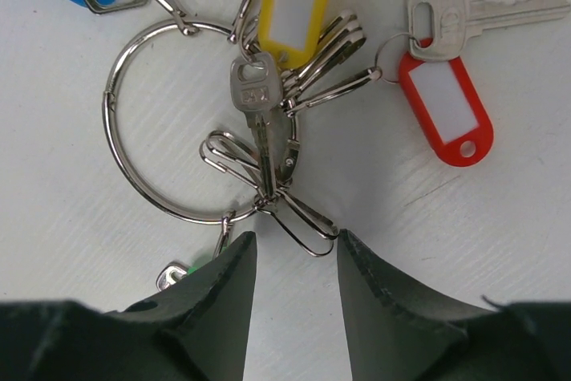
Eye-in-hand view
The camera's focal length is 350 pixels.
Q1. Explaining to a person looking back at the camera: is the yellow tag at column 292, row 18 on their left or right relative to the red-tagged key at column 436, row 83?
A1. right

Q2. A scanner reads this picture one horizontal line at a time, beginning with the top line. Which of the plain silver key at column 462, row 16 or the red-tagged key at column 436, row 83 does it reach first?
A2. the plain silver key

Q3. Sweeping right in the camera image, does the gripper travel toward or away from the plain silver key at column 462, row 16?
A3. toward

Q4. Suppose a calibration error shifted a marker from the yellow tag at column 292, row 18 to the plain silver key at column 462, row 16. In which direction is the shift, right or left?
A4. right

